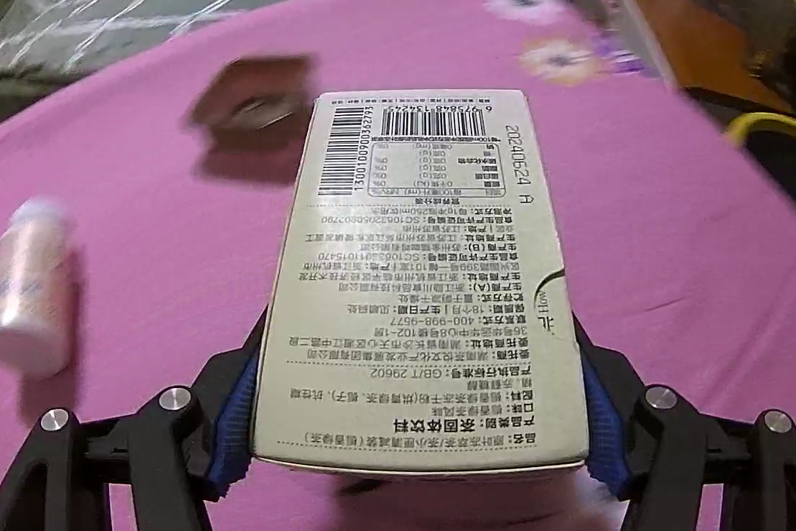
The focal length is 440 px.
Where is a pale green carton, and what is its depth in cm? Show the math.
Pixel: (422, 294)
Opposite edges: (274, 282), (566, 282)
Apparent size = 566 - 274 = 292 px
Physical size: about 7.0 cm
Distance from the camera = focal length * physical size / apparent size = 440 * 7.0 / 292 = 10.5 cm
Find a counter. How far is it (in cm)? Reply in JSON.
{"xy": [142, 130], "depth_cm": 25.4}
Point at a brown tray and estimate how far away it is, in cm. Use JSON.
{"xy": [253, 105], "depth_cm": 23.5}
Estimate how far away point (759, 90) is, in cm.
60.4
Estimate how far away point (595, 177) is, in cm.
22.4
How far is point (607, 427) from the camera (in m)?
0.071
